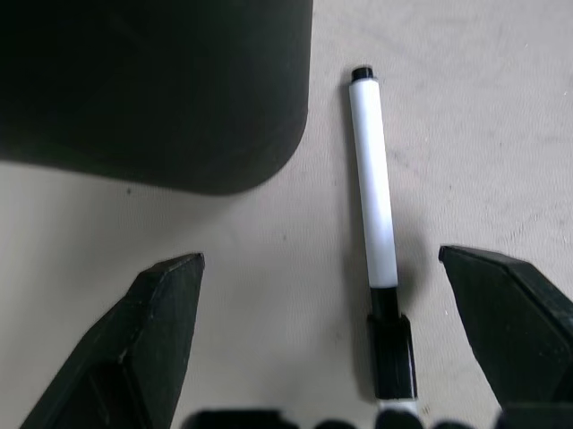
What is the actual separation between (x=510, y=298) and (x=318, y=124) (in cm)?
7.4

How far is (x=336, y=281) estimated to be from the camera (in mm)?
116

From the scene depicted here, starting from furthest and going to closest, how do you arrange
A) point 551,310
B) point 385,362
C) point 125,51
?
point 385,362 → point 551,310 → point 125,51

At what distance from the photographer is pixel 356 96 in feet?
0.360

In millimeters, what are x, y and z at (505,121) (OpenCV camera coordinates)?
(70, -30, 111)

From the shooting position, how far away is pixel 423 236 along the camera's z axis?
0.113m

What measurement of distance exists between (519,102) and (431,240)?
0.052 m

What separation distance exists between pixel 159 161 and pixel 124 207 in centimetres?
7.0

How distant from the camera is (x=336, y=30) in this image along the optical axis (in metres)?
0.117

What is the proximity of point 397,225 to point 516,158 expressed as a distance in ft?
0.141

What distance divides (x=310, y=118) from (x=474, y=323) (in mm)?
77

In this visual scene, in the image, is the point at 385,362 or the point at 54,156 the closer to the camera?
the point at 54,156

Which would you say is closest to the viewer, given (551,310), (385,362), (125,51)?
(125,51)

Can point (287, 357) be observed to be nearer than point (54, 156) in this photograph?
No

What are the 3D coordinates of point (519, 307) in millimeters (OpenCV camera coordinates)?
(46, 18, 69)

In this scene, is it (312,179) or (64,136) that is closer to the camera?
(64,136)

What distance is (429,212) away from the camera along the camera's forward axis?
11.3 centimetres

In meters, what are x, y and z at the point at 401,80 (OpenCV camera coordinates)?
(0.038, -0.044, 0.115)

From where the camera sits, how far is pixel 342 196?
11.6 centimetres

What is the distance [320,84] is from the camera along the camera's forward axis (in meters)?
0.117

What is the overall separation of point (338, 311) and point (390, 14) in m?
0.099

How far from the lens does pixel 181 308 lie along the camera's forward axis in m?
0.086

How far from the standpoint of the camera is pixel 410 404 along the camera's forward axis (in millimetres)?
110
